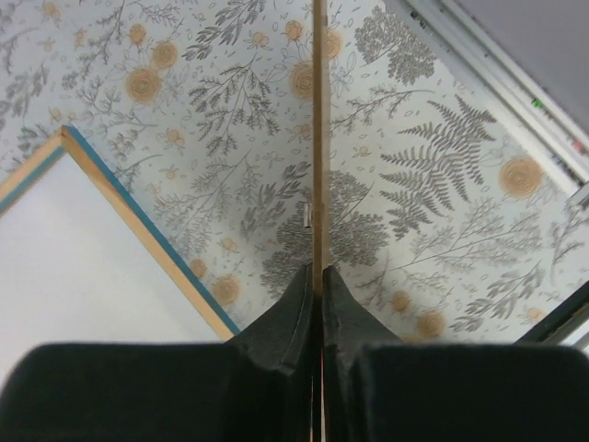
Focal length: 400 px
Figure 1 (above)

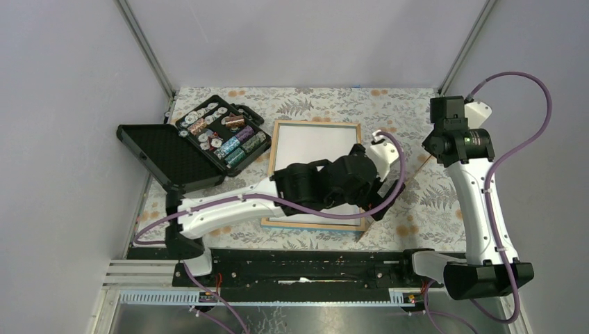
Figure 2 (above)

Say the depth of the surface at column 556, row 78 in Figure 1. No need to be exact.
roughly 39 centimetres
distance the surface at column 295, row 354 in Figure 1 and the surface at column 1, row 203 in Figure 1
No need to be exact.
roughly 51 centimetres
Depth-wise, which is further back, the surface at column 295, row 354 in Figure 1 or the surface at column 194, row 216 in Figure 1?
the surface at column 194, row 216 in Figure 1
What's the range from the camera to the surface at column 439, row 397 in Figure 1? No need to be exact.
roughly 3 centimetres
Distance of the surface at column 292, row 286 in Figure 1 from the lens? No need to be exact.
roughly 12 centimetres
